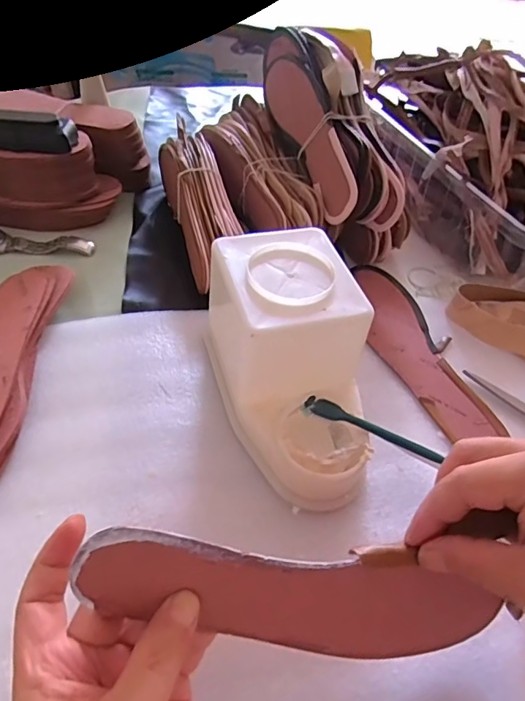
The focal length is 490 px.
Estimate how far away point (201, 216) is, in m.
0.527
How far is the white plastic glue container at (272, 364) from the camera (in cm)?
38.2
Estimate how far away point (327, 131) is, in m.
0.524
